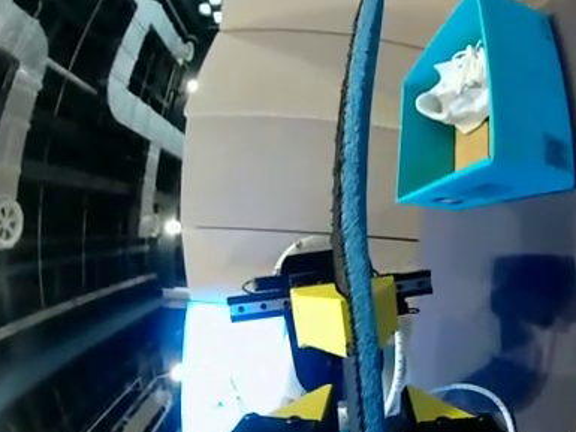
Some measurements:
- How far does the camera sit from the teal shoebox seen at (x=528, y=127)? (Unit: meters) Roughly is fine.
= 0.3
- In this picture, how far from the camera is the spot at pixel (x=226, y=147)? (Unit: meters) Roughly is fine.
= 1.8
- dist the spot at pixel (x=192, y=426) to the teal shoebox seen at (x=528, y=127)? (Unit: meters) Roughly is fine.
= 2.1
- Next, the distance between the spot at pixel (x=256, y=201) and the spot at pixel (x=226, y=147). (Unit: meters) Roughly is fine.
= 0.4
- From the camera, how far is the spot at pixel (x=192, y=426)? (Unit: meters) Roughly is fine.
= 1.6
